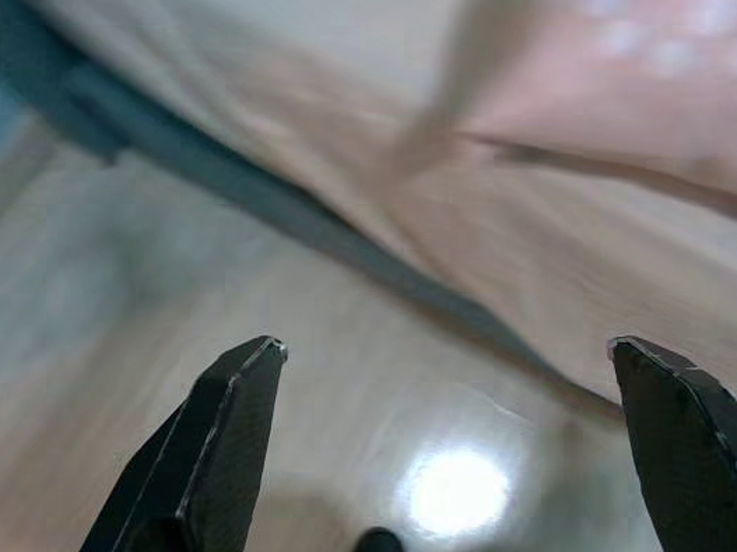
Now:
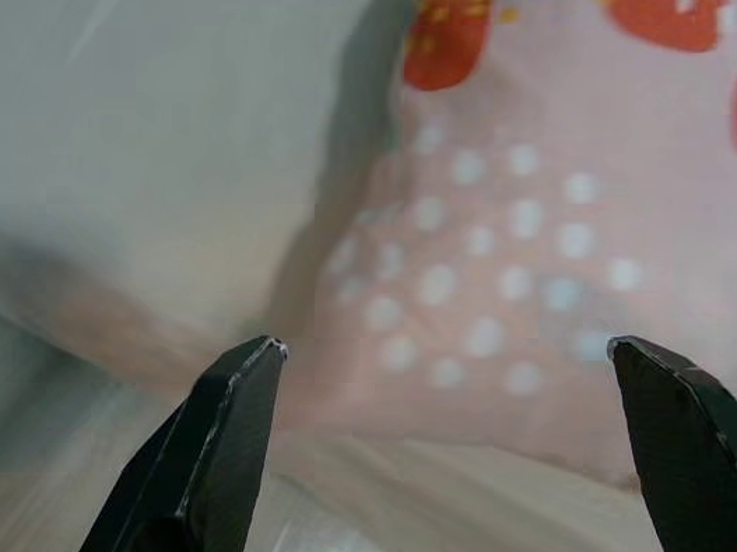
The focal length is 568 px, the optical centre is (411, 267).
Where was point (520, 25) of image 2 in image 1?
out of view
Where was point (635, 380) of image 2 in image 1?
on the gripper
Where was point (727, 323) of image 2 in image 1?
out of view
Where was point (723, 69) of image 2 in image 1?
out of view
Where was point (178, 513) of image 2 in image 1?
on the gripper
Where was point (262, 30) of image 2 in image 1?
out of view
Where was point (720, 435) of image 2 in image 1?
on the gripper
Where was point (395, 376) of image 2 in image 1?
[626, 64]
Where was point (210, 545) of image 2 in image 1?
on the gripper
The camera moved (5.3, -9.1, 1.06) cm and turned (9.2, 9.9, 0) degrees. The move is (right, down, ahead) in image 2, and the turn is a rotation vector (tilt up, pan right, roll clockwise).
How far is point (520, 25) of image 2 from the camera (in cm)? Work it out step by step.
Same point in image 1: out of view, so can't triangulate
Depth by eye ~ 26.7 cm
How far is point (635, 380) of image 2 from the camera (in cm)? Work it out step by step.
Same point in image 1: it moves with the camera, so can't triangulate
Depth by eye ~ 10.5 cm
